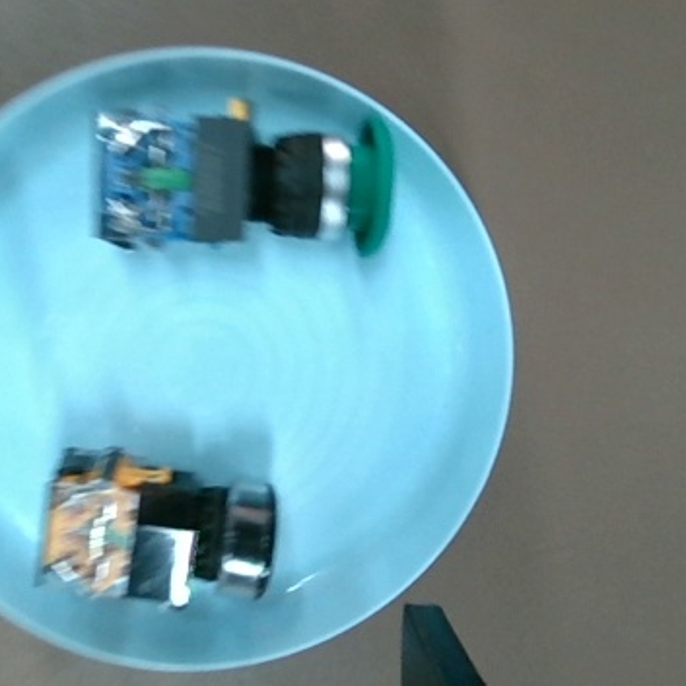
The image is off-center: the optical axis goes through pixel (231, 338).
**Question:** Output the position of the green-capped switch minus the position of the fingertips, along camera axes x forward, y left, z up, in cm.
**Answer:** (3.1, -1.0, 10.1)

